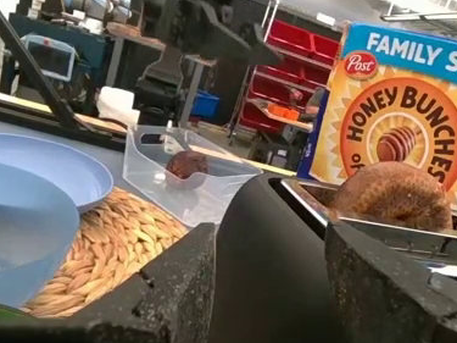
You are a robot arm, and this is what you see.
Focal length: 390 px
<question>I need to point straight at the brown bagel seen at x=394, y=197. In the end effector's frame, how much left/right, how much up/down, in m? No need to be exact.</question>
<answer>Right 0.08m and down 0.04m.</answer>
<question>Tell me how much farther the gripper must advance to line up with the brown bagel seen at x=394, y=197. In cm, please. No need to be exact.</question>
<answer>11cm.</answer>
